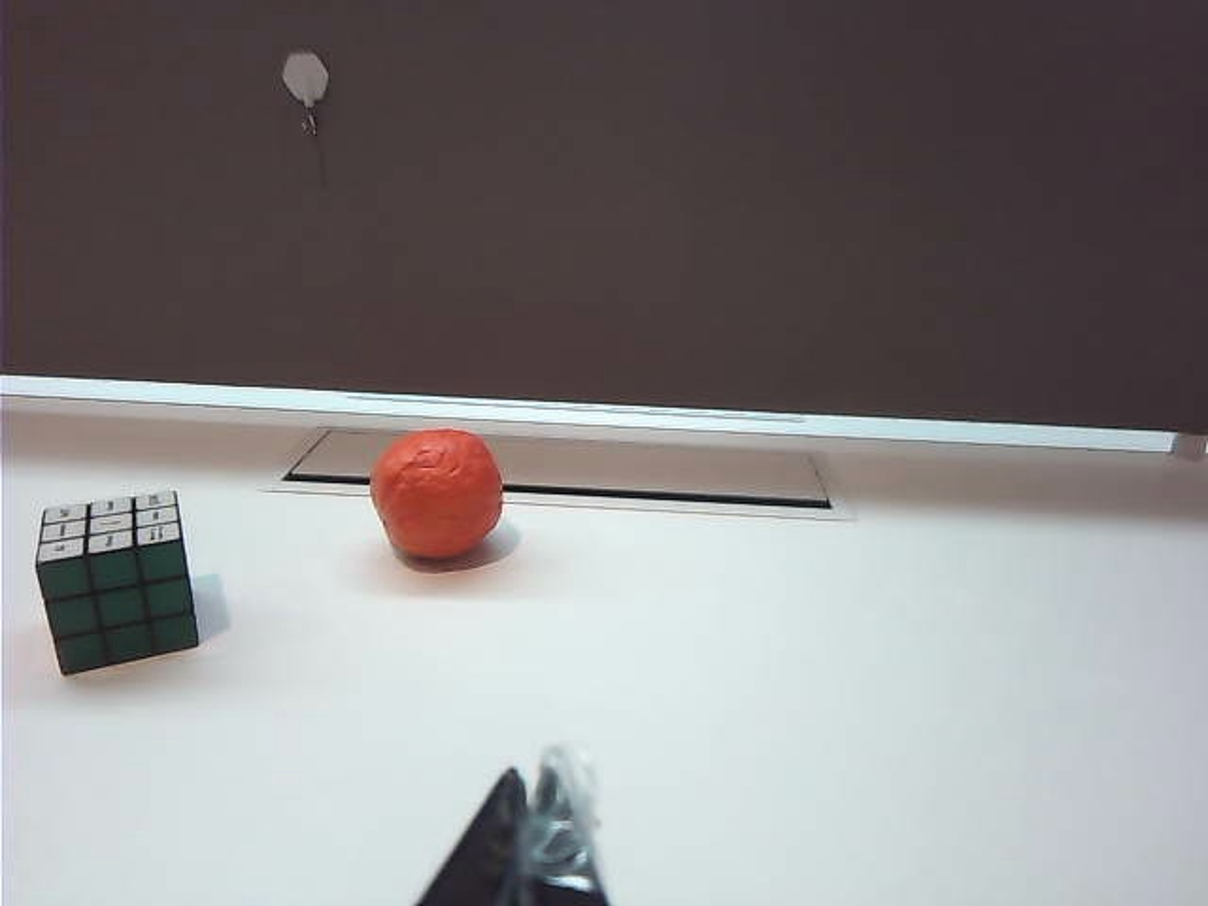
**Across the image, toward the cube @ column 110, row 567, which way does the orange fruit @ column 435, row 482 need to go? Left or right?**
left

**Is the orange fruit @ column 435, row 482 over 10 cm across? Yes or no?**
no

